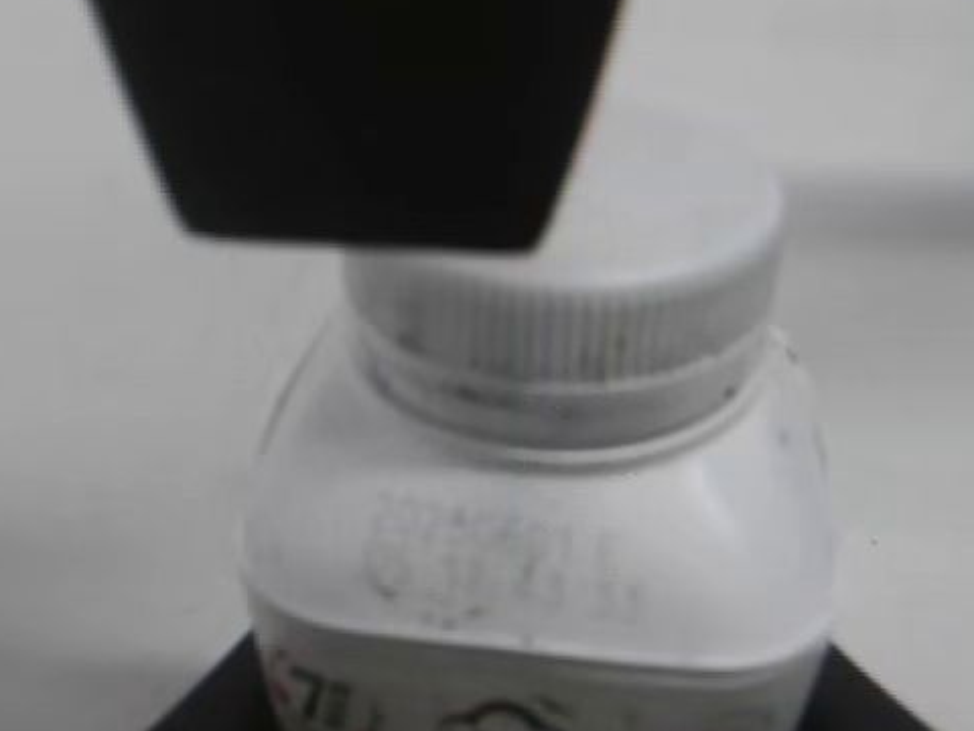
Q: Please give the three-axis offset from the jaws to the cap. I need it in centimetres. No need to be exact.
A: The fingertips need to go 0 cm right, 5 cm up and 3 cm back.
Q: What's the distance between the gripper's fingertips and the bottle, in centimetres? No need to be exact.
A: I estimate 5 cm.
